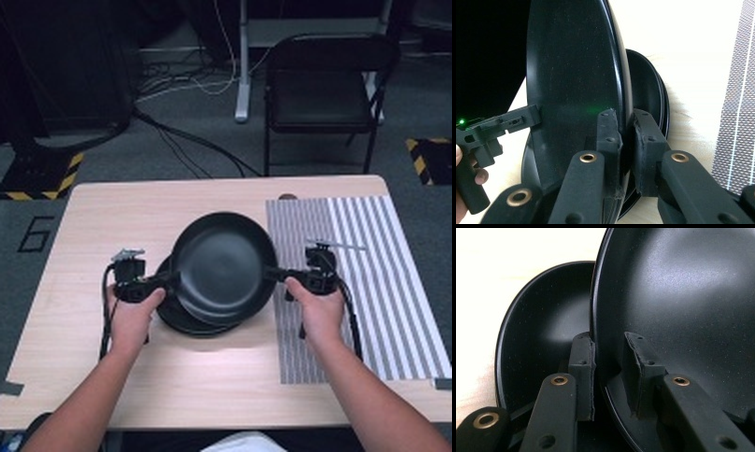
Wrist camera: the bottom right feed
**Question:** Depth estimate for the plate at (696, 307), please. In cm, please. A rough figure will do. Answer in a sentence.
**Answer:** The plate at (696, 307) sits 16 centimeters from the camera.

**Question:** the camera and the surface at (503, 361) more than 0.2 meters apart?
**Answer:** no

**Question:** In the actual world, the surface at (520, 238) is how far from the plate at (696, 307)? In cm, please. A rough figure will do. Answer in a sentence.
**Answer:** The 3D distance between the surface at (520, 238) and the plate at (696, 307) comes to 19 centimeters.

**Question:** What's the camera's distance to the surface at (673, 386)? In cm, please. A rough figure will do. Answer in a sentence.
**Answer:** The z-distance from the camera to the surface at (673, 386) is 7 centimeters.

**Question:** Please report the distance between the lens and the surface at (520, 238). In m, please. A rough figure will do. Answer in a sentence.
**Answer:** Looking through the camera, the surface at (520, 238) is about 0.21 meters away.

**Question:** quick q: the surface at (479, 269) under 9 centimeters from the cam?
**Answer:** no

